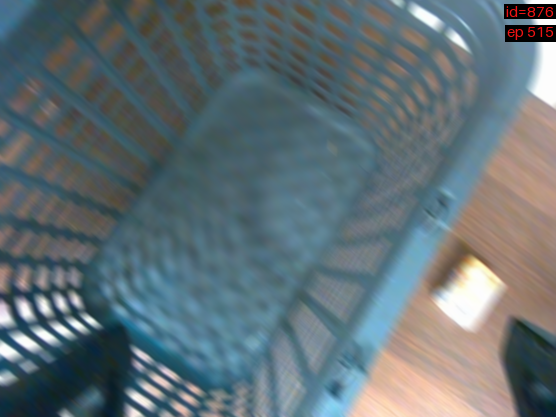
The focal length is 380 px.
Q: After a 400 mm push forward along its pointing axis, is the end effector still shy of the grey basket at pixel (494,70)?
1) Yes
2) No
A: 2) No
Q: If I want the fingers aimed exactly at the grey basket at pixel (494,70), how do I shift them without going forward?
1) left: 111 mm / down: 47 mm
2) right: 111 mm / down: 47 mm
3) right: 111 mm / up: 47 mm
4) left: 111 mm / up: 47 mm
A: 3) right: 111 mm / up: 47 mm
